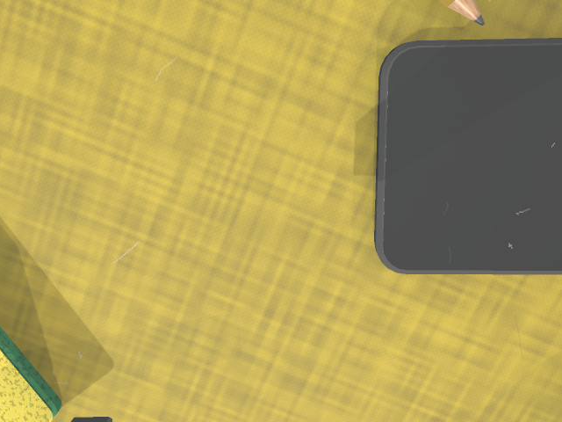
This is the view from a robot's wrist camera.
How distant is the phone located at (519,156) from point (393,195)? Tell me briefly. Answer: approx 3.8 cm
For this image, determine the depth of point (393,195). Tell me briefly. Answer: It's 15.8 cm away.
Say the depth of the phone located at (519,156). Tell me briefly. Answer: I'd estimate 15.3 cm.
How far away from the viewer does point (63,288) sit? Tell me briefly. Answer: About 18.2 cm.
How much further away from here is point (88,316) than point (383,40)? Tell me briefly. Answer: The gap is 3.0 cm.
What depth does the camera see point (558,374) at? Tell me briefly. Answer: Depth: 17.9 cm.
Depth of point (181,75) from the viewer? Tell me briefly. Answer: Roughly 16.1 cm.
